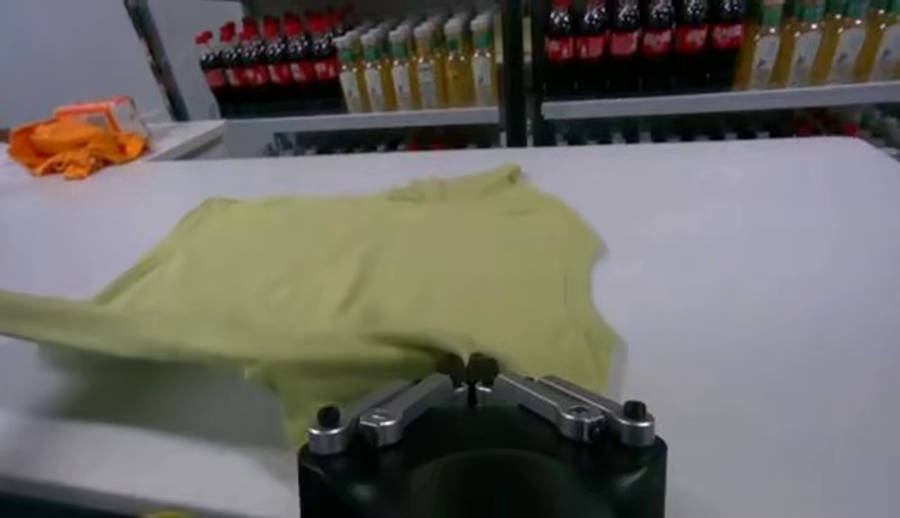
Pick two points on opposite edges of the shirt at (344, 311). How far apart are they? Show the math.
Physical span ≈ 41.7 cm
Endpoints: (58, 344), (591, 283)
Span in the image = √((591 − 58)² + (344 − 283)²) = 536 px
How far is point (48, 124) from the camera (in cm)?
95.4
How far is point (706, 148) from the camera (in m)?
0.635
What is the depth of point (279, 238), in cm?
54.7
